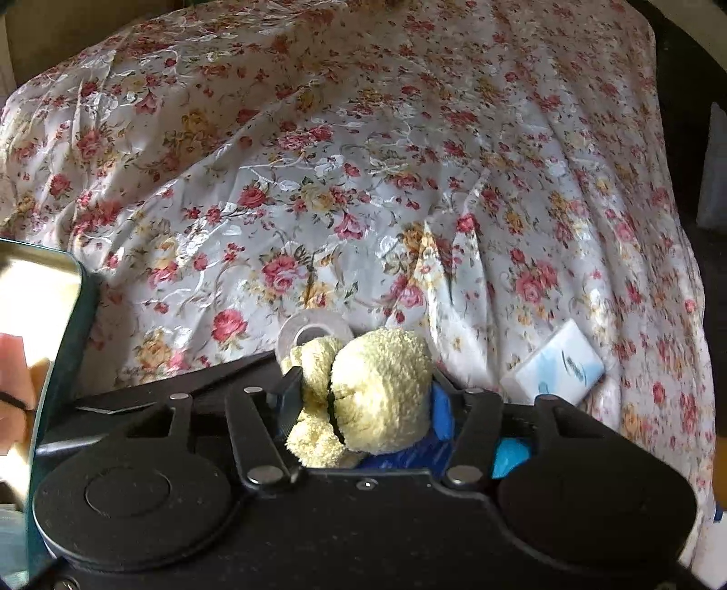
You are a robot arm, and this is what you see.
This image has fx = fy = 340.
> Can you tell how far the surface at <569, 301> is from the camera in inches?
Somewhere near 10.4 inches.
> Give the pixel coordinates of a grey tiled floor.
I don't see any grey tiled floor in this image.
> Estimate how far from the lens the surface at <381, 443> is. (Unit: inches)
It's 4.7 inches away.
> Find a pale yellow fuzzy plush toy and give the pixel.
<368, 390>
